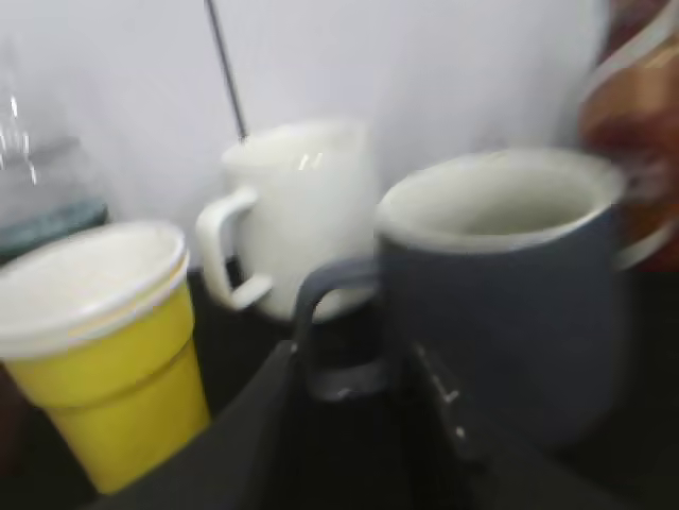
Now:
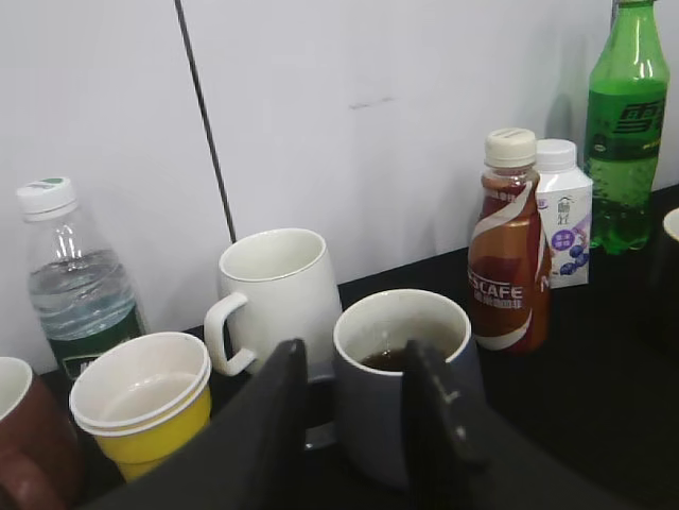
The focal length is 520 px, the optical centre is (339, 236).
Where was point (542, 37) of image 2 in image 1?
out of view
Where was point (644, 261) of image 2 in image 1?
out of view
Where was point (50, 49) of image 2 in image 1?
out of view
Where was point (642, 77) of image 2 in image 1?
out of view
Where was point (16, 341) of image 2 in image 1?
out of view
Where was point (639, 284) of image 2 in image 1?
out of view
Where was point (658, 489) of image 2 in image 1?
out of view
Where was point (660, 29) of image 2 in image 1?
out of view
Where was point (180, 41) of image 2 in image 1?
out of view
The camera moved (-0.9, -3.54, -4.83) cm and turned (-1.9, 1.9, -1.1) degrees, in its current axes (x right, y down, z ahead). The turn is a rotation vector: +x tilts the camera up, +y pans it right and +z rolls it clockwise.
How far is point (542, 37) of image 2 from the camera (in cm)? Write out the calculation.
Match in image 1: out of view, so can't triangulate
Depth ≈ 48.1 cm
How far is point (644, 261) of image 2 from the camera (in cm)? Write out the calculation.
Match in image 1: out of view, so can't triangulate
Depth ≈ 47.2 cm
